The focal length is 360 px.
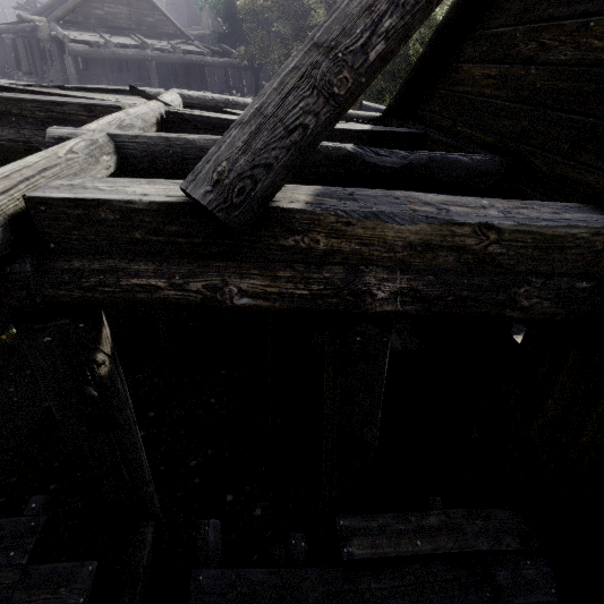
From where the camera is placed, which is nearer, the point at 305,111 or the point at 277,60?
the point at 305,111

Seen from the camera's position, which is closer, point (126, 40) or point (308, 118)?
point (308, 118)

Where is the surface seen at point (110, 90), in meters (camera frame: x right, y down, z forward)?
(-3.80, -4.22, 7.16)

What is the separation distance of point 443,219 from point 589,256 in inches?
47.1

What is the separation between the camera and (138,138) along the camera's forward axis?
3526 millimetres

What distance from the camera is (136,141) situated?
3.52 m

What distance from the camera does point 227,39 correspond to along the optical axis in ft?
110

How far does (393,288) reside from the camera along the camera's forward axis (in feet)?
8.31

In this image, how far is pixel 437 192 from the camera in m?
4.04

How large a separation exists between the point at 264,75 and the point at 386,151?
61.8 m

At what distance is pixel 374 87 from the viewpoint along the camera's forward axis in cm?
1346

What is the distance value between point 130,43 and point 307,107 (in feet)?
85.0

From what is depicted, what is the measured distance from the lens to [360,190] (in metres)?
2.64

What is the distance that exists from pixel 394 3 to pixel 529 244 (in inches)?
68.6

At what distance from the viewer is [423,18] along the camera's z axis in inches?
86.1

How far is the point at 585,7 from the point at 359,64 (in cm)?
266

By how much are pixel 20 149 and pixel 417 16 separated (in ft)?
19.3

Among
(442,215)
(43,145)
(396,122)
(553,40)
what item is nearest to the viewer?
(442,215)

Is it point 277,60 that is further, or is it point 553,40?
point 277,60

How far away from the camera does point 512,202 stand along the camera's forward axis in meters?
2.82

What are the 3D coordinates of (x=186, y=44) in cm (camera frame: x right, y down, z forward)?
(-796, -1779, 2485)

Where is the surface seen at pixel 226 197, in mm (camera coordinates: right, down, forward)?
(-409, -566, 1955)

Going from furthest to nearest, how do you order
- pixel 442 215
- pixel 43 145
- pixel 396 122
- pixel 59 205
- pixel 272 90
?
pixel 396 122, pixel 43 145, pixel 442 215, pixel 59 205, pixel 272 90
